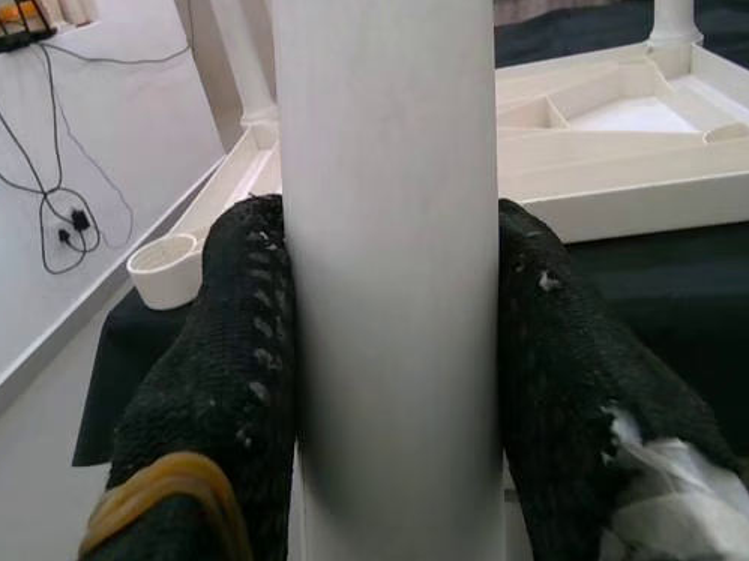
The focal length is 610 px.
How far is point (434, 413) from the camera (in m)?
0.07
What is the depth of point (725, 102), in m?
0.47
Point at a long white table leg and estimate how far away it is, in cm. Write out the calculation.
Location: (383, 141)
Opposite edges: (283, 205), (496, 198)
Apparent size = sqrt((496 - 283)^2 + (205 - 198)^2) = 213 px
Actual size: about 2.7 cm
Depth = focal length * actual size / apparent size = 610 * 2.7 / 213 = 7.7 cm
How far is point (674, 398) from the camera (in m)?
0.06
